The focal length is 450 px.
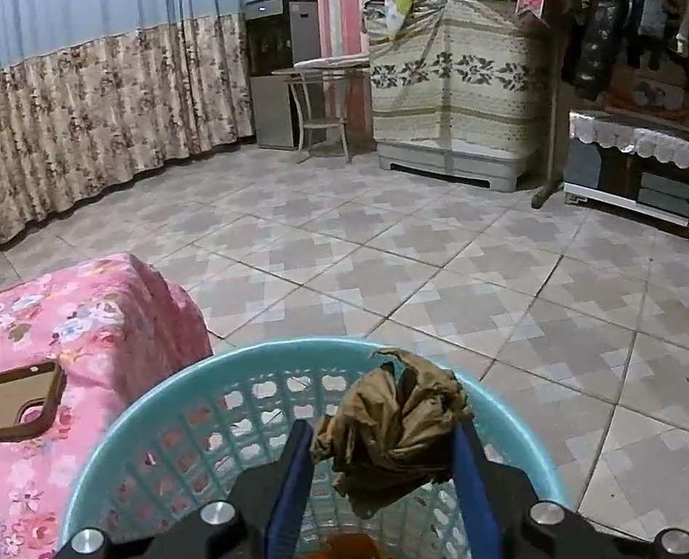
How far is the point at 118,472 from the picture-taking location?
0.211 metres

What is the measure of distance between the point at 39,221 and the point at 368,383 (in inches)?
106.94

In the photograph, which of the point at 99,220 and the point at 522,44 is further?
the point at 99,220

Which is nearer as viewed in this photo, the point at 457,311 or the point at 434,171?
the point at 457,311

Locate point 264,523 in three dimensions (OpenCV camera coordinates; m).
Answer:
(-0.016, 0.046, 0.075)

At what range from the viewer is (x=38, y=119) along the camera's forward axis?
194.3cm

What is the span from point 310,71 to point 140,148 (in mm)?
1139

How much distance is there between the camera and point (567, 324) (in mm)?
1062

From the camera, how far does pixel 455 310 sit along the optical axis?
1.161 metres

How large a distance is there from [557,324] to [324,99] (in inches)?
80.81

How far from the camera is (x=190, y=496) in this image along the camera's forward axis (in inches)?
10.18

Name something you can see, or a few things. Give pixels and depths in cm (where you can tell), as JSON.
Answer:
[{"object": "light blue mesh basket", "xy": [110, 475]}, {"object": "crumpled brown paper wad", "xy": [393, 432], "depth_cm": 11.6}]

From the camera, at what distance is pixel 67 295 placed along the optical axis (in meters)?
0.421

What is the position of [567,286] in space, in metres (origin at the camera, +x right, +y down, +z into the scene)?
(0.659, 0.013, 1.212)

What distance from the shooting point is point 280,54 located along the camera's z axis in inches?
101.19

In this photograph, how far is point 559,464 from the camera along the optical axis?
708 millimetres

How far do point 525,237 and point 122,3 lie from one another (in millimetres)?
2536

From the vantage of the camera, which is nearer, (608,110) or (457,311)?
(457,311)
